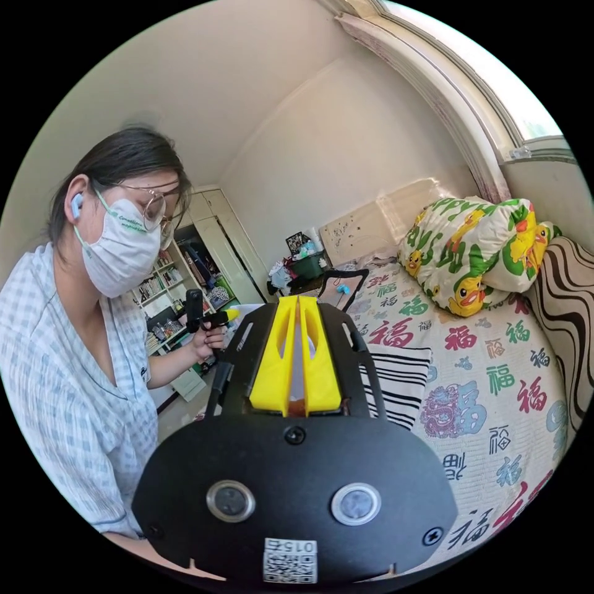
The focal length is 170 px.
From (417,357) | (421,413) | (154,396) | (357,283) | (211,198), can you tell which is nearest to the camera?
(421,413)

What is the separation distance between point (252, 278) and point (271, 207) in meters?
1.273

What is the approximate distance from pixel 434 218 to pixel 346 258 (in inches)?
53.82

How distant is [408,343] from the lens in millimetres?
599

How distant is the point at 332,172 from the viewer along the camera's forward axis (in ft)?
5.905

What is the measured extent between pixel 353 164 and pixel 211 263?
257.9 centimetres

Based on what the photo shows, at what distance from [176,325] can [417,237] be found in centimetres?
304.5

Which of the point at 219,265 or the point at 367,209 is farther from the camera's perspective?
the point at 219,265

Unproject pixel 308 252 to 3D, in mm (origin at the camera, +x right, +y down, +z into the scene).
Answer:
(147, -622, 2157)

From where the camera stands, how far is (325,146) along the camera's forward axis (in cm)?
165.8

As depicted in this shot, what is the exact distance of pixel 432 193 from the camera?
4.024ft

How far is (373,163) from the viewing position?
4.826ft

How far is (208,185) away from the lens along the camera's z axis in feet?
8.846

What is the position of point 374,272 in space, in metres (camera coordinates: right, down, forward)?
(0.731, -0.271, 1.544)

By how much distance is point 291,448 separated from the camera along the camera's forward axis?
41 millimetres

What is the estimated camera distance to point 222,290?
108.61 inches

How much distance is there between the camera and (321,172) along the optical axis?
1.870 meters

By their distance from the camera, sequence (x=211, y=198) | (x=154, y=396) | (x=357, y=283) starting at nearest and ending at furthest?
(x=357, y=283)
(x=154, y=396)
(x=211, y=198)

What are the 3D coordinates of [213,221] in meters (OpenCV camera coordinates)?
(-1.489, -1.429, 2.727)

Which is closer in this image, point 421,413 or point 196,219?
point 421,413

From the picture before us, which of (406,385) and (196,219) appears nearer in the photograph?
(406,385)

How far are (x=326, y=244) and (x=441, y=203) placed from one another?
159.9 cm

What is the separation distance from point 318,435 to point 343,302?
1345 millimetres
